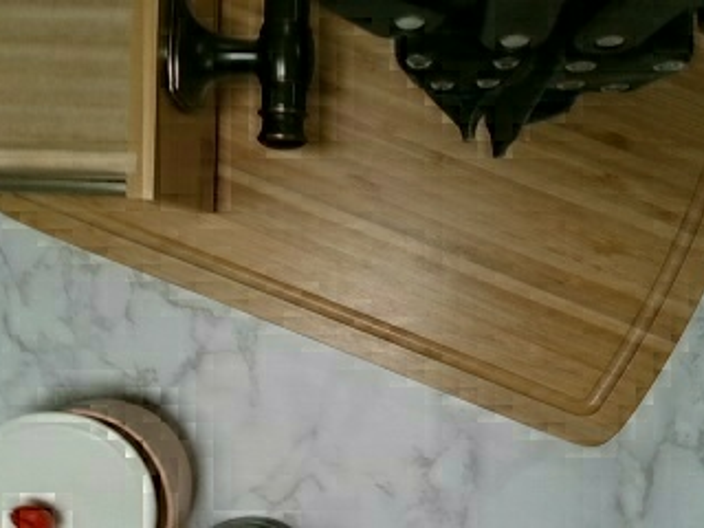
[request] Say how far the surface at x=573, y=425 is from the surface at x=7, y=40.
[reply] That's roughly 391 millimetres.
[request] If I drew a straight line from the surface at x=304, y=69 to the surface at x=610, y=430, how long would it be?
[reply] My estimate is 259 millimetres.
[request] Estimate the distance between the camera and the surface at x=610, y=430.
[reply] Looks like 384 millimetres.
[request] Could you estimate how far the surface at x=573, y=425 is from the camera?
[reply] I'd say 387 millimetres.
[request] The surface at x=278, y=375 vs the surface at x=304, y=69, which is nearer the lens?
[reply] The surface at x=304, y=69, I think.
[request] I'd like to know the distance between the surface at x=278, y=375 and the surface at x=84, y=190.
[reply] approx 164 millimetres
